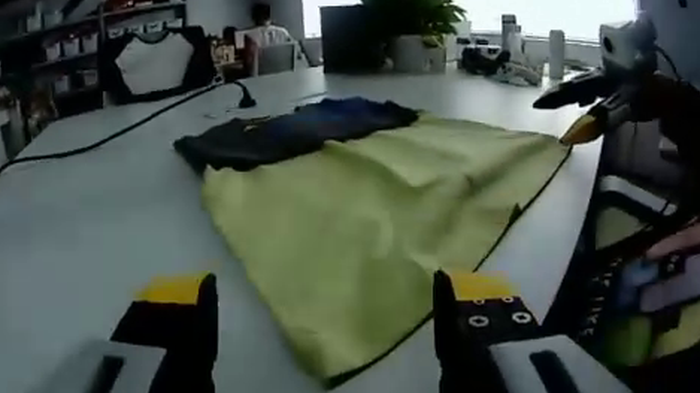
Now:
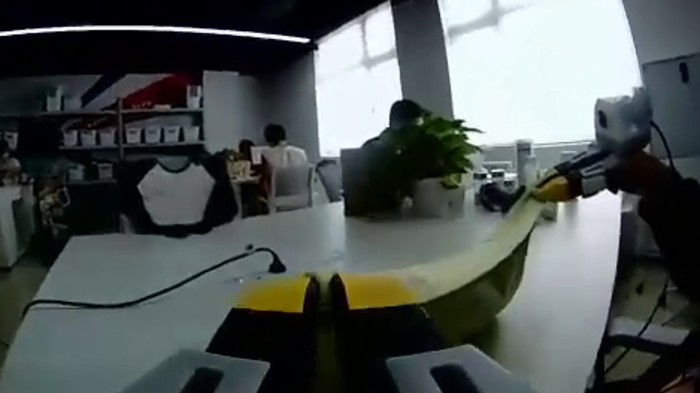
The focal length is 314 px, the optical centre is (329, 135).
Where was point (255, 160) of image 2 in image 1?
[239, 44]
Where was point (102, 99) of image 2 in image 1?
[82, 8]
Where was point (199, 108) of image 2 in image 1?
[181, 1]
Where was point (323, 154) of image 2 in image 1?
[307, 36]
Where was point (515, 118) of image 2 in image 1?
[504, 8]
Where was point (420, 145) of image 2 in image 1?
[399, 3]
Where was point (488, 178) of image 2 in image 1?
[472, 44]
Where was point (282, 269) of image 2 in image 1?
[253, 104]
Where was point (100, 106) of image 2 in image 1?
[81, 15]
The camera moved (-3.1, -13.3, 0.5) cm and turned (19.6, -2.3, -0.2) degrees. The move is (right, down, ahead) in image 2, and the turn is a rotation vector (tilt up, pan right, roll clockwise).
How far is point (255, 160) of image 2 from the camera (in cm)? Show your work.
In image 1: (239, 44)
Lens distortion: small
Corrected for the turn = (239, 44) rotated by (-19.6, 2.3, 0.2) degrees = (256, 154)
Parallax in y = 154 - 160 = -6 px, too small to triangulate
Depth by eye ≈ 342.6 cm
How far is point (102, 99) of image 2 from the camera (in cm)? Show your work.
In image 1: (82, 8)
Lens distortion: too large to triangulate
Depth by eye ≈ 426.7 cm
